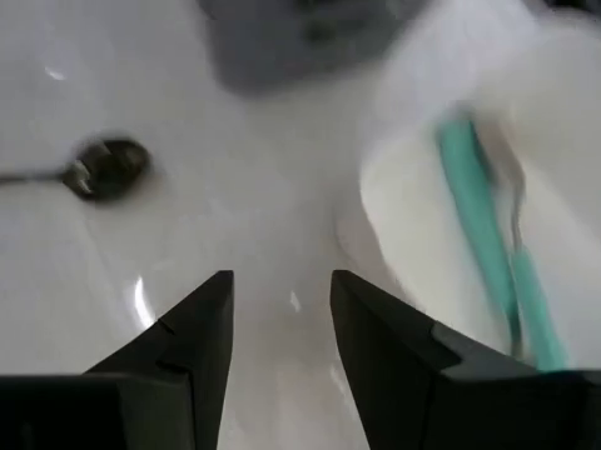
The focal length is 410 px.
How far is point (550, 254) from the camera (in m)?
0.240
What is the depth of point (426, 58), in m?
0.261
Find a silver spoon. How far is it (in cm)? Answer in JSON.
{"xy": [107, 169], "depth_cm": 22.8}
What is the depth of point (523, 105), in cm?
22.3
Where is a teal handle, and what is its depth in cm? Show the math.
Location: (460, 148)
Edges: (452, 120), (501, 310)
Size in pixels = √((501 − 452)² + (310 − 120)²) = 196 px
True size ≈ 11.2 cm
Distance = focal length × true size ÷ size in pixels = 410 × 11.2 ÷ 196 = 23.4 cm
